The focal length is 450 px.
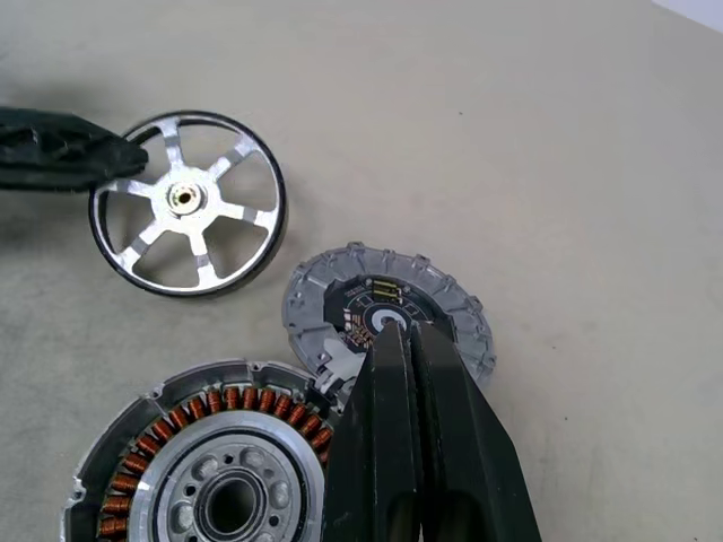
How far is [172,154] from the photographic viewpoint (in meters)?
0.207

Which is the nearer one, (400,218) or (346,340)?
(346,340)

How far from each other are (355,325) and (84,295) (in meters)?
0.118

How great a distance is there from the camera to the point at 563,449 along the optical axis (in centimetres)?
18.8

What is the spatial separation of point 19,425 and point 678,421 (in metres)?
0.273

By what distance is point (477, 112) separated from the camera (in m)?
0.319

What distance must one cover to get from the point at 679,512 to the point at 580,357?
2.77 inches

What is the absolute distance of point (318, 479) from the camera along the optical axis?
141 mm

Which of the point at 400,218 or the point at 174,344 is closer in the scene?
the point at 174,344

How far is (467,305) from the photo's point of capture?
0.665ft

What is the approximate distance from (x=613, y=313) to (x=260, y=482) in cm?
19.5

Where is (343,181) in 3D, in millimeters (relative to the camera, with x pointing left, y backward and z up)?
(7, -257, 52)

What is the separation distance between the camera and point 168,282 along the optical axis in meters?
0.199

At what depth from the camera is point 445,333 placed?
19.1 centimetres

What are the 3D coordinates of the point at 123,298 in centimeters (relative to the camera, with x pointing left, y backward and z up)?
(10.2, -19.3, -1.2)

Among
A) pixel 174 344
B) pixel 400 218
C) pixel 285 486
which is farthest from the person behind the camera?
pixel 400 218

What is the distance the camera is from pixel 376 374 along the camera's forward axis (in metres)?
0.075

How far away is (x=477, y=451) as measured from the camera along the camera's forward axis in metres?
0.064

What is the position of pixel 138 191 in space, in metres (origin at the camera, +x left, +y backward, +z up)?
(0.099, -0.200, 0.037)

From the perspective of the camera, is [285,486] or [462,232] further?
[462,232]

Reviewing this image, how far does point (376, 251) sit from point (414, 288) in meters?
0.026

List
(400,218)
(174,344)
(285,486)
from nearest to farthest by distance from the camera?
1. (285,486)
2. (174,344)
3. (400,218)

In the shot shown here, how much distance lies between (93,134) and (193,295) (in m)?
0.079
